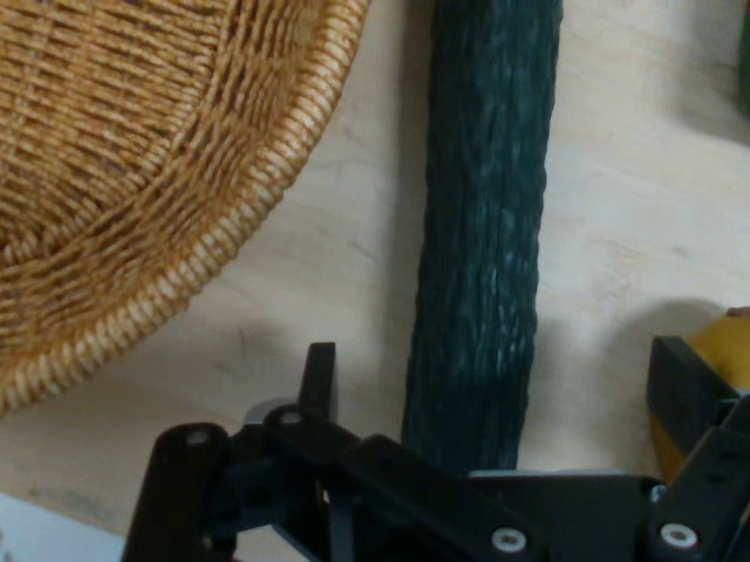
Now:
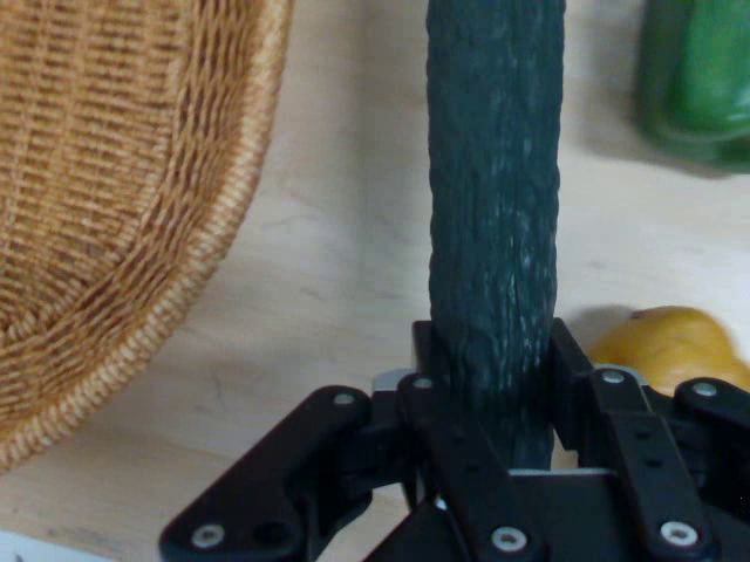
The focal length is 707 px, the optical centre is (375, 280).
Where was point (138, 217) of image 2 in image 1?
[170, 136]
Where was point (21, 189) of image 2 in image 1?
[35, 87]
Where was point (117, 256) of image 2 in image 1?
[141, 179]
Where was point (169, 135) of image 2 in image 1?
[214, 46]
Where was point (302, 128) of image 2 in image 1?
[367, 57]
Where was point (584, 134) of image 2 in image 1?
[681, 104]
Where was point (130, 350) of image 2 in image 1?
[170, 286]
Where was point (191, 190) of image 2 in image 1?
[235, 112]
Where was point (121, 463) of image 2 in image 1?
[121, 417]
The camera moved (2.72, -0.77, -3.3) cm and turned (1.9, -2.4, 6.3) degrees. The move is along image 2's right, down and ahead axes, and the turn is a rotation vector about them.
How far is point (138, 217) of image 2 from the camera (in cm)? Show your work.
Same point in image 1: (170, 136)
Lens distortion: small
With the camera's turn undone = (170, 136) rotated by (-1.9, 2.4, -6.3) degrees = (190, 183)
Shift in x = 190 − 138 = 52 px
Pixels from centre = 190 − 375 = -185 px
Depth = (focal length × move right − pixels from centre × move ahead) ÷ shift = (707 × 2.72 − (-185) × (-3.3)) ÷ 52 = (1923.04 − 610.5) ÷ 52 = 1312.54 ÷ 52 = 25.2 cm
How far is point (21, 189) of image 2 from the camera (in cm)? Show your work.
Same point in image 1: (35, 87)
Lens distortion: small
With the camera's turn undone = (35, 87) rotated by (-1.9, 2.4, -6.3) degrees = (56, 151)
Shift in y = 151 − 189 = -38 px
Pixels from centre = 151 − 280 = -129 px
Depth = (focal length × move down − pixels from centre × move ahead) ÷ shift = (707 × (-0.77) − (-129) × (-3.3)) ÷ (-38) = (-544.39 − 425.7) ÷ (-38) = -970.09 ÷ (-38) = 25.5 cm
